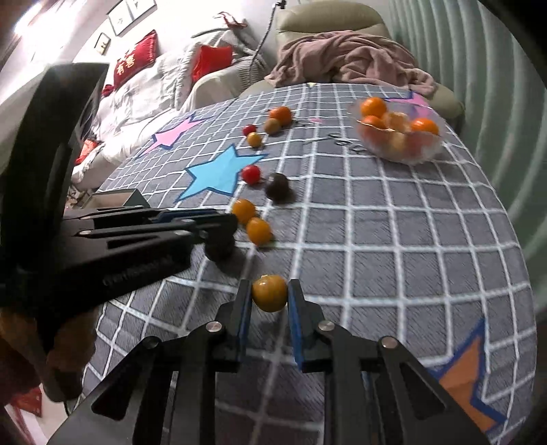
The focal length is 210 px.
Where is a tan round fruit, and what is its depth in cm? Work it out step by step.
Position in the image: (270, 288)
Opposite edges: (269, 275), (270, 312)
Size in pixels = √((270 − 269)² + (312 − 275)²) = 37 px
Real size ≈ 2.1 cm
Distance from the camera = focal length × real size / size in pixels = 210 × 2.1 / 37 = 11.9 cm
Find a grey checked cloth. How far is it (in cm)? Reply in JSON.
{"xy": [413, 254], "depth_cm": 13.3}
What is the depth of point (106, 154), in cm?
128.8
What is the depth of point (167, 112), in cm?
110.4
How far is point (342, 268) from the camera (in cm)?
14.3
